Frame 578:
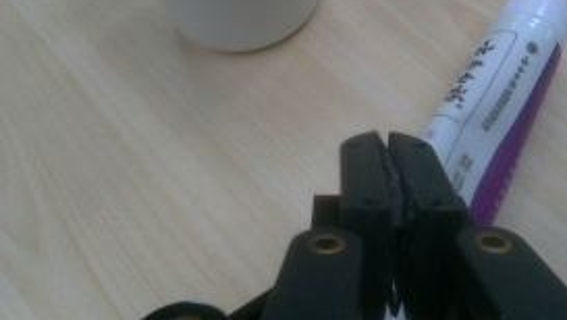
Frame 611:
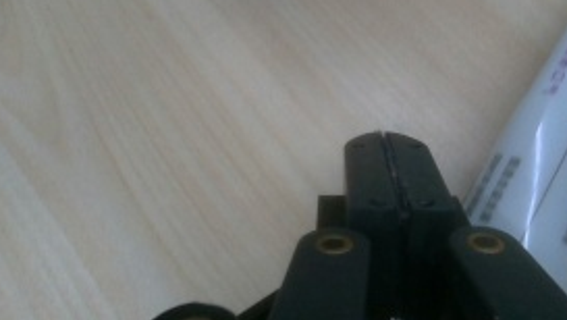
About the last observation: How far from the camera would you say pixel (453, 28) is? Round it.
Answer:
I'd say 5 in.
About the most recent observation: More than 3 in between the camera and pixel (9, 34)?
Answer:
yes
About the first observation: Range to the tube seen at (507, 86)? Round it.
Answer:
Looks like 6 in.
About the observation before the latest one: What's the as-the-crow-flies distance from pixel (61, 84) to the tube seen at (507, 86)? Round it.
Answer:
My estimate is 7 in.
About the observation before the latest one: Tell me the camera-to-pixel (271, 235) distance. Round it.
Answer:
I'd say 6 in.
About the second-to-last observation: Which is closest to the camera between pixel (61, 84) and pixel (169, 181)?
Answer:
Pixel (169, 181) is nearer the lens.
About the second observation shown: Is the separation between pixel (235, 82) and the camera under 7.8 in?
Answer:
yes
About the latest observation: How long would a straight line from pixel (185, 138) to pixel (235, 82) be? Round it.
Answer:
The distance is about 1 in.
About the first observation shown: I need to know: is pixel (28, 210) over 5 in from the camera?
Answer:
yes
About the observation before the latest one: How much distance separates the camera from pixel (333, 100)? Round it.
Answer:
It's roughly 7 in from the lens.
